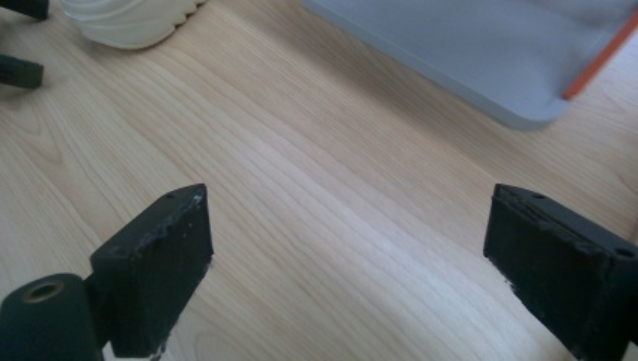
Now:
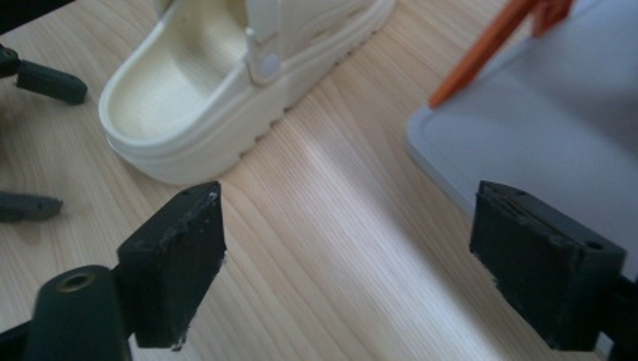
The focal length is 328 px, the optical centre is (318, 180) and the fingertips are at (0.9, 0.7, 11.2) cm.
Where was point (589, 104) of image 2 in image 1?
out of view
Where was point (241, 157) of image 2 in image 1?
[176, 28]
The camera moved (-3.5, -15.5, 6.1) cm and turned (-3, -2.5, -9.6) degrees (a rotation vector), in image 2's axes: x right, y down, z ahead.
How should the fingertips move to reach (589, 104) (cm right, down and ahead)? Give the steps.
In image 1: out of view, so can't triangulate
Depth by eye ≈ 22.3 cm
Right of the camera ≈ 18.6 cm
Down from the camera ≈ -5.2 cm
Offset = (right, down, depth) − fingertips = (18.6, -5.2, 22.3) − (0.9, 0.7, 11.2) = (17.7, -5.9, 11.1) cm
Between the fingers? no
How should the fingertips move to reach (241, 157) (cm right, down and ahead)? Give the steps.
In image 1: (176, 28)
Lens distortion: small
Without the rotation = (176, 28) rotated by (3, 2.5, 9.6) degrees = (218, -12)
Parallax in y = -12 − 157 = -169 px
Pixels from centre = -12 − 180 = -192 px
Depth = (focal length × move down − pixels from centre × move ahead) / parallax = (328 × (-15.5) − (-192) × 6.1) / (-169) = (-5084 − (-1171.2)) / (-169) = -3912.8 / (-169) = 23.2 cm
Right of the camera = (x − centre x) × depth / focal length = (241 − 318) × 23.2 / 328 = -5.4 cm
Down from the camera = (y − centre y) × depth / focal length = (157 − 180) × 23.2 / 328 = -1.6 cm
Offset = (right, down, depth) − fingertips = (-5.4, -1.6, 23.2) − (0.9, 0.7, 11.2) = (-6.3, -2.3, 12.0) cm
Between the fingers? no
